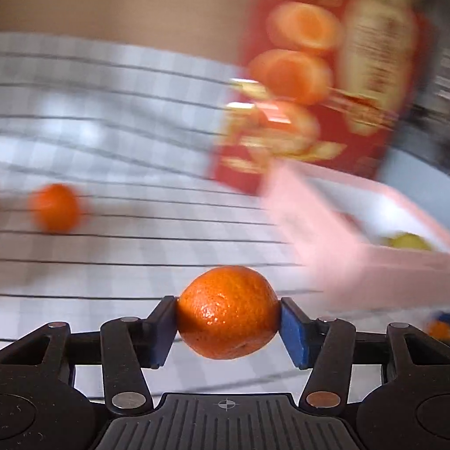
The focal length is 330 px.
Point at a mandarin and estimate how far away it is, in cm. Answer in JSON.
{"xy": [226, 312], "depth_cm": 13.4}
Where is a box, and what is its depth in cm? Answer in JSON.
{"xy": [365, 251], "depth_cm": 24.0}
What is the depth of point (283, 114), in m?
0.399
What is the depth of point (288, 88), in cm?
38.6
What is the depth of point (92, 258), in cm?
24.7
